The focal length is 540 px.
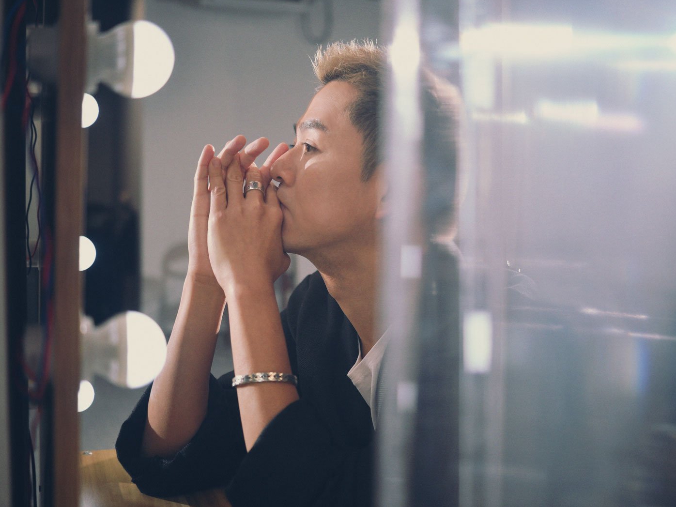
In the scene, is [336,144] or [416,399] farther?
[336,144]

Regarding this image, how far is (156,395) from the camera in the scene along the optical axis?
88 centimetres

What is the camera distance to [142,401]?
888mm

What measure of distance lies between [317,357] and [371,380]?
0.35ft

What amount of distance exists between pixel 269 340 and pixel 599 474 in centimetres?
45

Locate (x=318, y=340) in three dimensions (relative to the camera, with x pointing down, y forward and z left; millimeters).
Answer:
(154, 962, 34)

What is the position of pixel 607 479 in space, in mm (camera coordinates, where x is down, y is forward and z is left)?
(210, 501, -251)

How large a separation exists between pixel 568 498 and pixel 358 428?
0.37 meters

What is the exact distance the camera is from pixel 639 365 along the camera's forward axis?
49 cm

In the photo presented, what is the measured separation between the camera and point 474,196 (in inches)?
20.6

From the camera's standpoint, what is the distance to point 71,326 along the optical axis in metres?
0.58

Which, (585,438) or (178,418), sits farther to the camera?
(178,418)

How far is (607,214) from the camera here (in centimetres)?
49

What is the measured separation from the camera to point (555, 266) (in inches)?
20.2

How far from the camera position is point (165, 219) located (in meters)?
0.90

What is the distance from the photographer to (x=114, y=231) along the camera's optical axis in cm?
87

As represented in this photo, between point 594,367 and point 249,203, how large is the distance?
0.58 meters

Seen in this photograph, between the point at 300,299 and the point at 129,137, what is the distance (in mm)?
412

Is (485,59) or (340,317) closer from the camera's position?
(485,59)

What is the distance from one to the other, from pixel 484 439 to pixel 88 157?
0.71 metres

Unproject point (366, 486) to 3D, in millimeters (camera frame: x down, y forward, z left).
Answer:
(301, 699, -37)
